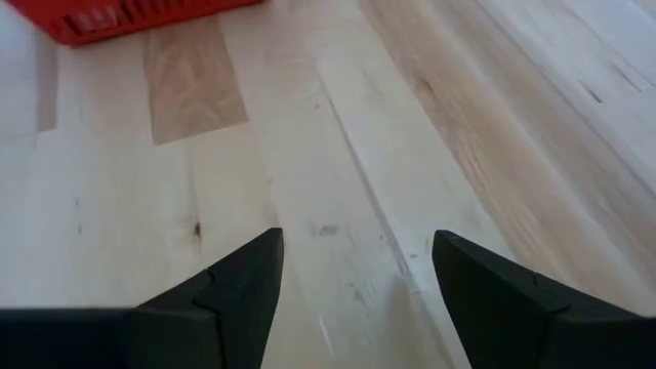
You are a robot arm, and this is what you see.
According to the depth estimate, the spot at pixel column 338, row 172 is 15.4 cm from the camera.
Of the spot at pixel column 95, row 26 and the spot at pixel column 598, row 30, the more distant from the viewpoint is the spot at pixel column 598, row 30.
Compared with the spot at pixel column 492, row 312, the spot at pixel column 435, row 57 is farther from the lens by 11.7 cm.
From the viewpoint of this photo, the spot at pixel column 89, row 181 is 14.9 cm away.
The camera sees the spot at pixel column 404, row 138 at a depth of 16.4 cm.
